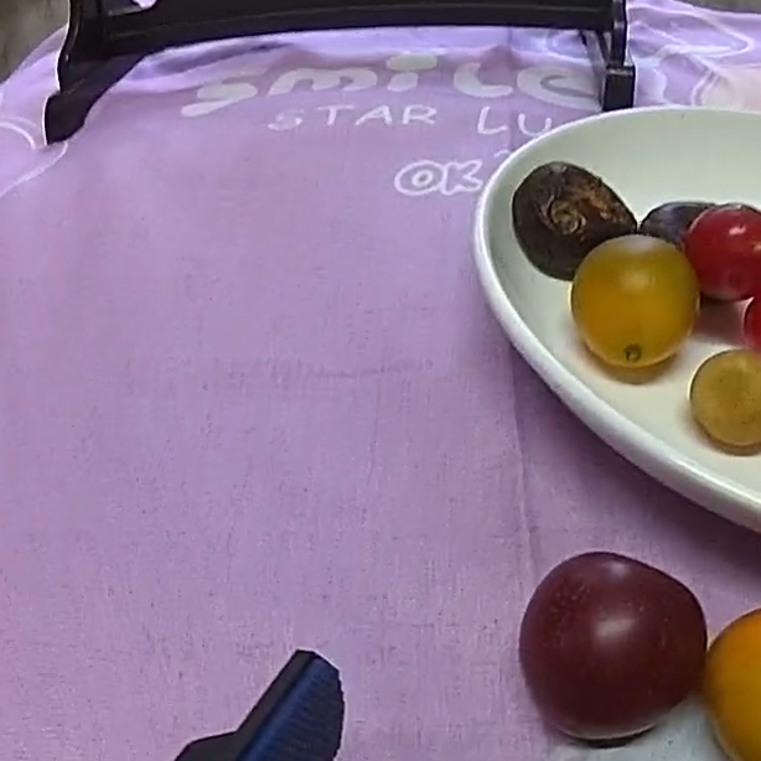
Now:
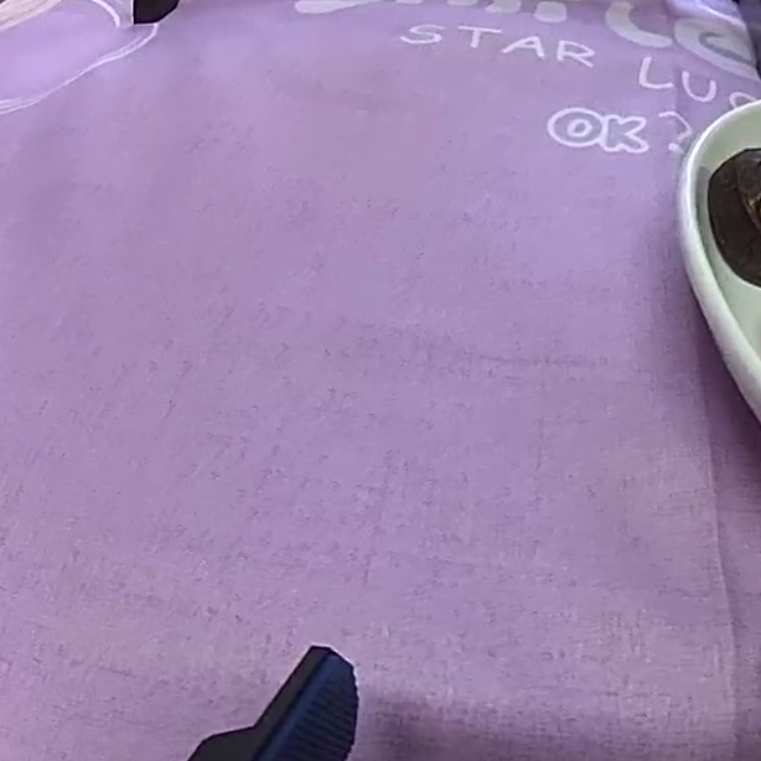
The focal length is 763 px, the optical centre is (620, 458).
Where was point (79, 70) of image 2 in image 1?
[3, 188]
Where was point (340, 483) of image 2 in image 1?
[211, 484]
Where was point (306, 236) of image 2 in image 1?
[188, 300]
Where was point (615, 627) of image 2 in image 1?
[432, 569]
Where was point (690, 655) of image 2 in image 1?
[498, 584]
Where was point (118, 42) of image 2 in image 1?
[34, 161]
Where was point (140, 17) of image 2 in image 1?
[52, 137]
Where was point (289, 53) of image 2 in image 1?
[175, 153]
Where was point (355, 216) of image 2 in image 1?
[227, 279]
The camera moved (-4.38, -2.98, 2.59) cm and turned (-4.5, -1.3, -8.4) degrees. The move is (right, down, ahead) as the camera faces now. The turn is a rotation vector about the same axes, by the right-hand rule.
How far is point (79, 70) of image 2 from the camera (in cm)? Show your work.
Match in image 1: (3, 188)
Lens distortion: too large to triangulate
Depth: about 24.6 cm
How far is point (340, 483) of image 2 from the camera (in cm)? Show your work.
Match in image 1: (211, 484)
Lens distortion: too large to triangulate
Depth: about 16.6 cm
